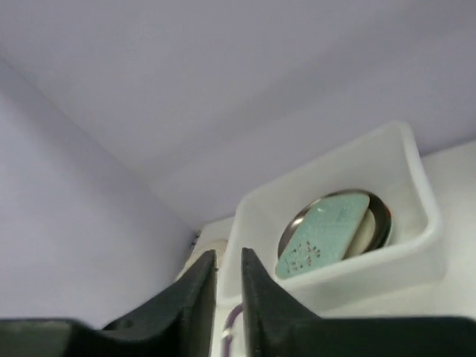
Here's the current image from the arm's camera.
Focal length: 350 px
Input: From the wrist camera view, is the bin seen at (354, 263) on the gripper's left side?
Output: No
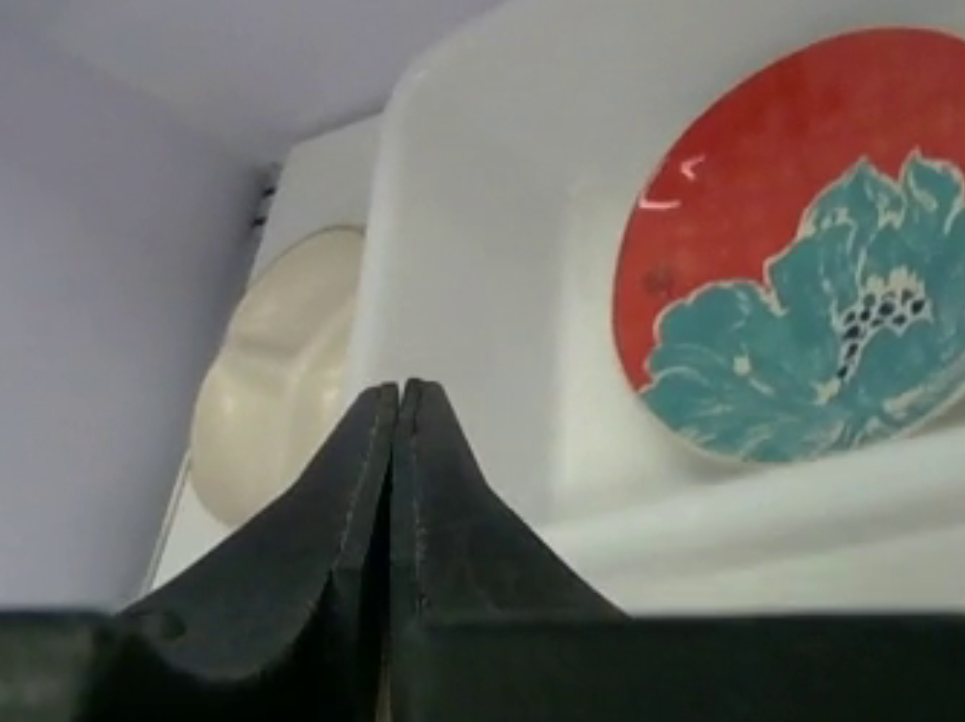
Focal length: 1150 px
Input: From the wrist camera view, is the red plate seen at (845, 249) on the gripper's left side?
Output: No
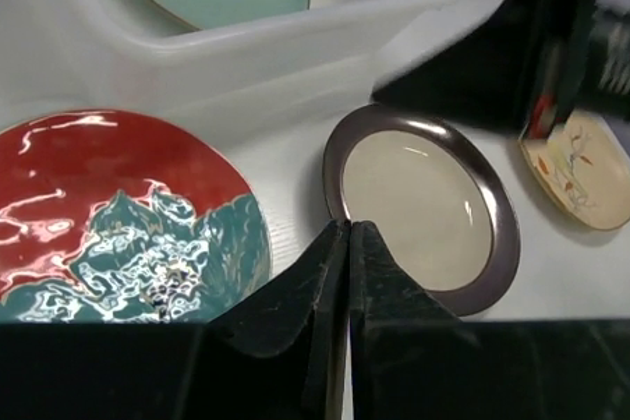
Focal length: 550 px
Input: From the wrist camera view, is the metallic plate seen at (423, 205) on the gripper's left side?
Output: No
